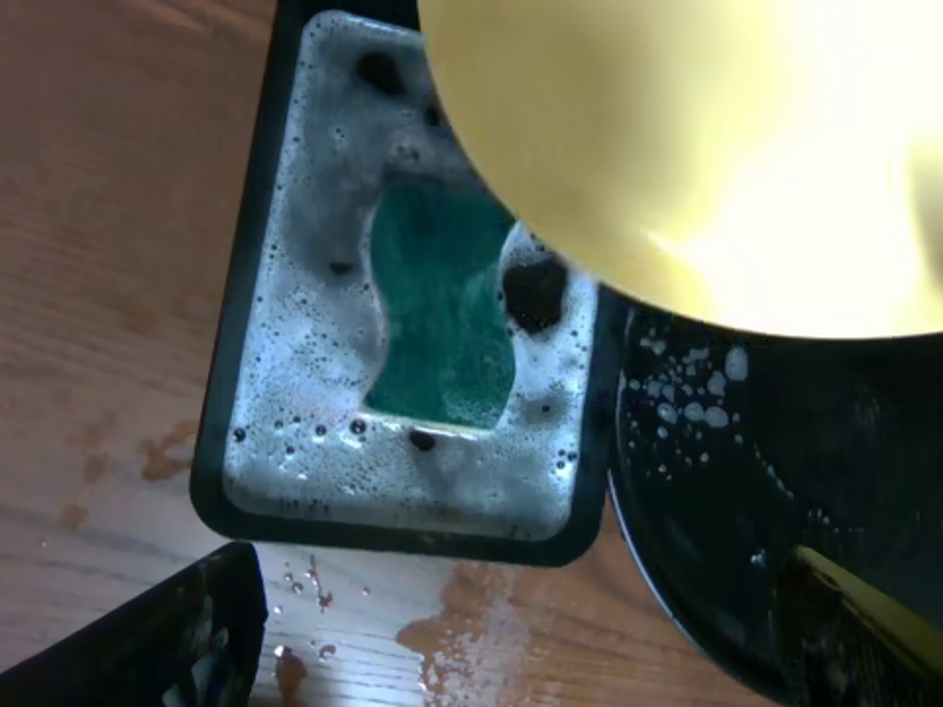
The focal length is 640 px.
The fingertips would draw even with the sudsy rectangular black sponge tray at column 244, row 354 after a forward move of 20.3 centimetres.
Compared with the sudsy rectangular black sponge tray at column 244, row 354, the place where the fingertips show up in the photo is lower.
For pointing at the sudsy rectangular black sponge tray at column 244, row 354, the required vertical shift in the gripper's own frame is down.
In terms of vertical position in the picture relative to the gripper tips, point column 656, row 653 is further down.
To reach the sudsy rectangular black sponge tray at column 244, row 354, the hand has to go left.
